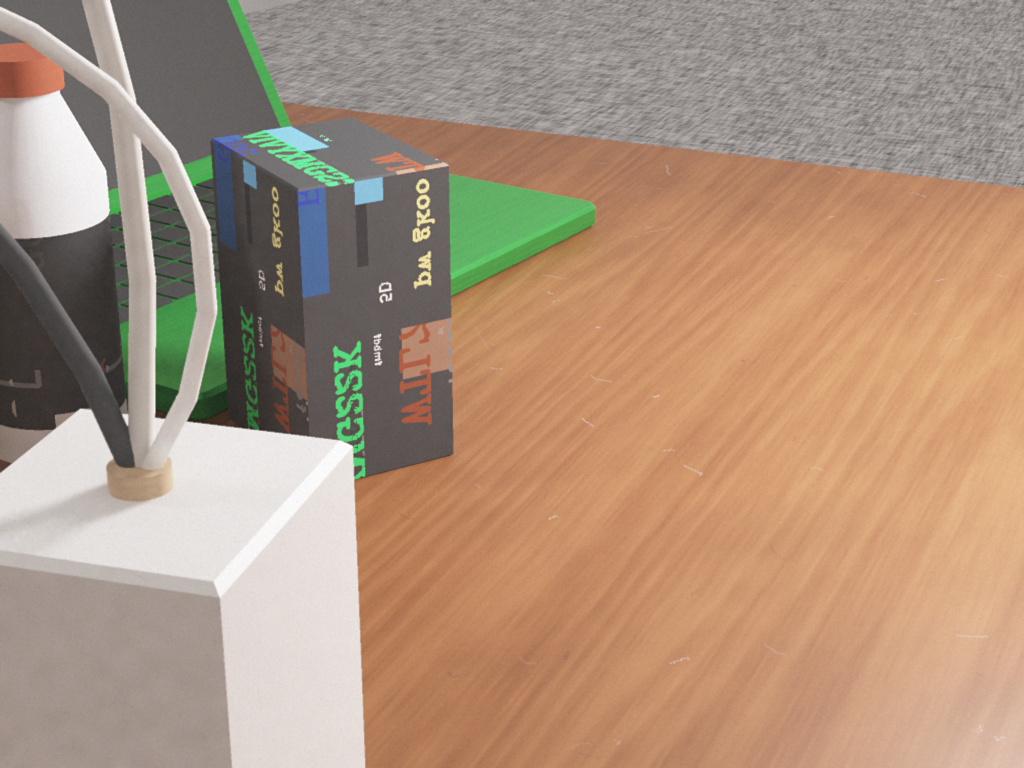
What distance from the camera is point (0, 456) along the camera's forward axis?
721 millimetres

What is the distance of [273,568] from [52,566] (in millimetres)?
42

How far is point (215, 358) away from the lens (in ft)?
2.56

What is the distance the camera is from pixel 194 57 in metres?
1.03

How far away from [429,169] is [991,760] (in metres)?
0.28

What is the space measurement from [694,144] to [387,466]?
2693mm

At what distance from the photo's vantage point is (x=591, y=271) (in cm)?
91.4

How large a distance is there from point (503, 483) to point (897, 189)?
1.384 feet

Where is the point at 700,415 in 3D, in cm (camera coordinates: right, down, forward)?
(7.5, 1.3, 75.7)

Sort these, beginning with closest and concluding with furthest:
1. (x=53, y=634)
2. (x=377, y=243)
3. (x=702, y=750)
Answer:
(x=53, y=634) < (x=702, y=750) < (x=377, y=243)

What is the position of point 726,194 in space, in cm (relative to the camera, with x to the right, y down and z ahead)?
(11.6, -10.3, 102.8)

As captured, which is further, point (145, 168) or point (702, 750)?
point (145, 168)

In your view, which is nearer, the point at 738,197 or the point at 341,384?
the point at 341,384

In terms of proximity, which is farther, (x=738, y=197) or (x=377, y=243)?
(x=738, y=197)

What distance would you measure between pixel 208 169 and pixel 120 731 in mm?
686

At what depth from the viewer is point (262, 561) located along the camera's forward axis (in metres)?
0.36

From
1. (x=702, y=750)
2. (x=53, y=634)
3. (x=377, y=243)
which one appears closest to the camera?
(x=53, y=634)

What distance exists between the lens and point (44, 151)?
0.68 m

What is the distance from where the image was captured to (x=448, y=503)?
0.69 m

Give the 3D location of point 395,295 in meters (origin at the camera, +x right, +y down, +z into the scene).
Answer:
(-0.042, -0.032, 0.685)

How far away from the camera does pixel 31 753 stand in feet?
1.23

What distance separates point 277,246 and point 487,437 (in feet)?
0.39

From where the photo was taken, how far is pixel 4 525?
369mm
